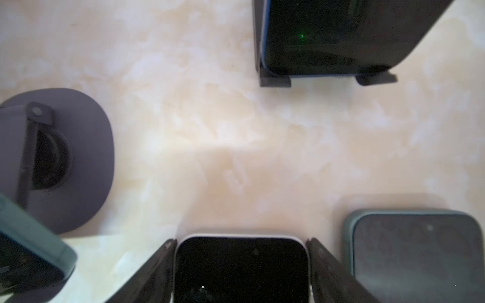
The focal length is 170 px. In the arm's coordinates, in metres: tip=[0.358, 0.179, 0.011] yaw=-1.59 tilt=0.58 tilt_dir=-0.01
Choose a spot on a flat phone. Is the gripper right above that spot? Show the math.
Flat phone: at (241, 270)
Spot straight below the gripper: (239, 248)
Offset right in the image: about 0.001 m
Offset up in the image: about -0.010 m
Image right, in the arm's axes = (cos(yaw), sin(yaw)) = (cos(-1.59), sin(-1.59)) = (-0.019, -1.000)
Image up, in the arm's axes = (-sin(yaw), cos(yaw)) = (1.000, -0.019)
Move = offset right * image right + offset up * image up = 0.001 * (-0.019, -1.000) + (-0.010) * (1.000, -0.019) = (-0.010, -0.001) m
Goal = tip + move = (0.358, 0.179) + (-0.010, -0.001) = (0.348, 0.178) m
Length of the move = sqrt((-0.010)^2 + (-0.001)^2) = 0.010 m
Lined up (within 0.02 m)? 0.010 < 0.02, so yes
